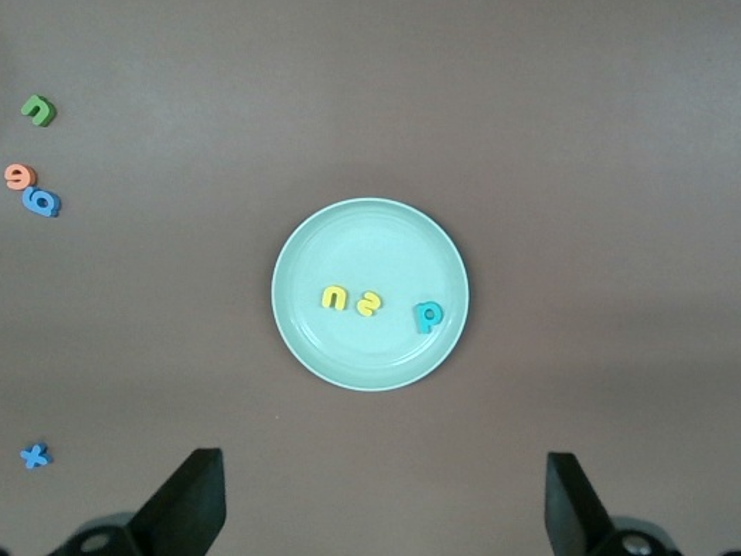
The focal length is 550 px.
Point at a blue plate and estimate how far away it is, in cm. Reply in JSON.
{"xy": [371, 290], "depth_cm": 57.1}
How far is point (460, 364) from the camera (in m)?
0.59
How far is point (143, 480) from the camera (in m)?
0.61
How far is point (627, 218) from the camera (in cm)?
56.5
